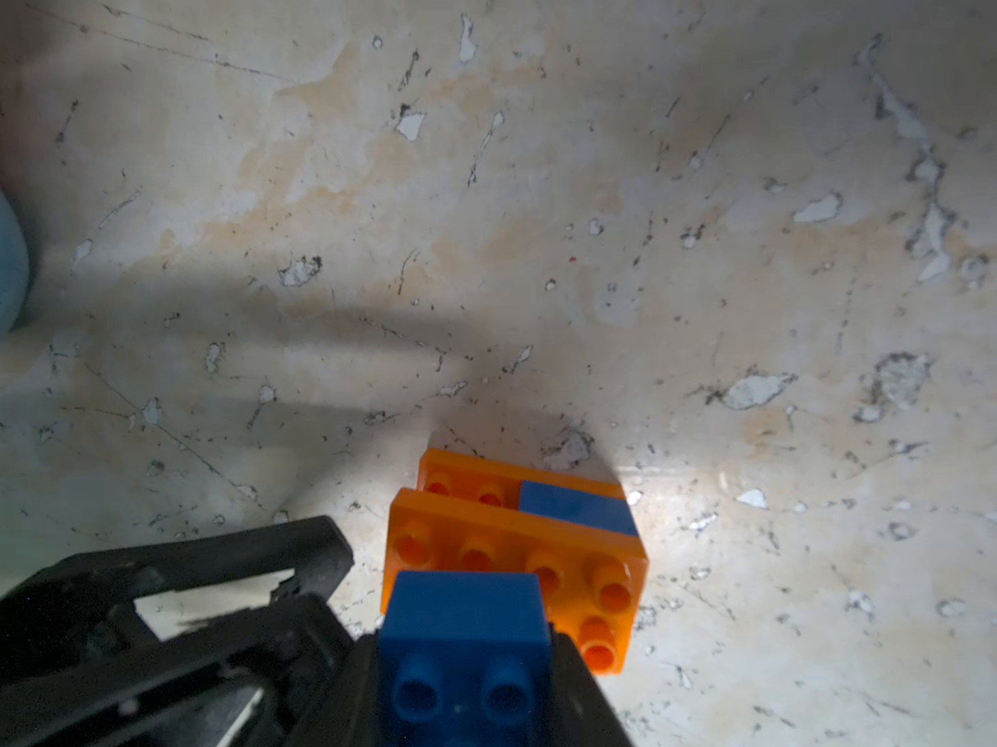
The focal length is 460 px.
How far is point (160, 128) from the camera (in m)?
0.141
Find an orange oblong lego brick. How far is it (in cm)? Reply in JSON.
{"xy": [446, 534], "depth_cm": 11.1}
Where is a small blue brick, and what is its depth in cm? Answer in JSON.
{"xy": [464, 631], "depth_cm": 8.0}
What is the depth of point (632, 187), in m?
0.123
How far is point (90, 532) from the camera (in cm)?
18.3
